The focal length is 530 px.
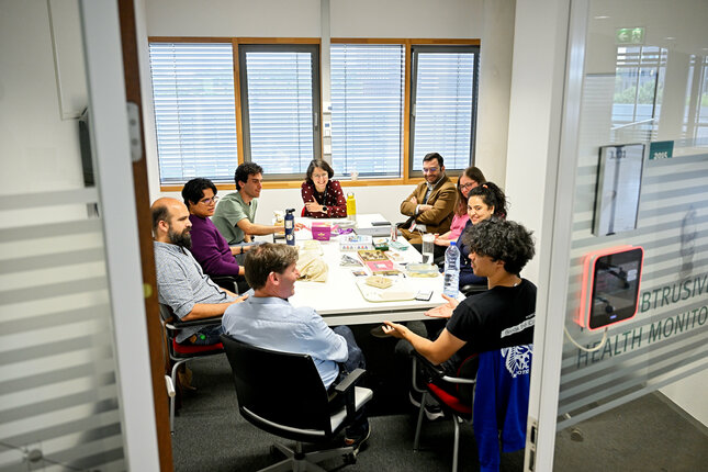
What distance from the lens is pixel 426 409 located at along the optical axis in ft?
10.2

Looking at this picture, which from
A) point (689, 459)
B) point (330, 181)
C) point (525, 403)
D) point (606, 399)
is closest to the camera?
point (606, 399)

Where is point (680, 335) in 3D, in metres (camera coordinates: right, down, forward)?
(1.03, 0.31, 1.66)

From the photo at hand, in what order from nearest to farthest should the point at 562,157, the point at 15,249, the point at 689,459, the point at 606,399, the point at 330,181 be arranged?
1. the point at 15,249
2. the point at 562,157
3. the point at 606,399
4. the point at 689,459
5. the point at 330,181

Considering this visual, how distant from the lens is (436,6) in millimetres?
6324

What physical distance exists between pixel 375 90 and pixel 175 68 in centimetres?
242

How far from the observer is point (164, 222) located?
3.05m

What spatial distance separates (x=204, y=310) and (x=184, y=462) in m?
0.81

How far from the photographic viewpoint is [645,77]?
4.49ft

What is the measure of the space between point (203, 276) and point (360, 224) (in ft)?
6.40

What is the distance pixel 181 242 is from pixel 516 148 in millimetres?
3796

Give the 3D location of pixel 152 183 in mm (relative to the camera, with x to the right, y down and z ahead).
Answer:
(-2384, -615, 6223)

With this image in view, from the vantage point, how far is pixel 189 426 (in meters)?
3.13

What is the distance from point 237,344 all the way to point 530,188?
3.96 meters

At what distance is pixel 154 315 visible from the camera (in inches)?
39.3

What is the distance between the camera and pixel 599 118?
49.6 inches

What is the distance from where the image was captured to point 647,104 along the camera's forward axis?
1382 mm

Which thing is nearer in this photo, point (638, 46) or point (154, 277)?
point (154, 277)

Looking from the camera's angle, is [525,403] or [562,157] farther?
[525,403]

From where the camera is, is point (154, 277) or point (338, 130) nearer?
point (154, 277)

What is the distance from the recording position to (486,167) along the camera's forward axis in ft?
19.5

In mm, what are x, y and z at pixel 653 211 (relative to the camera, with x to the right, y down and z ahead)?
(825, -68, 1451)

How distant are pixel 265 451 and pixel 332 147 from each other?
4.43 meters
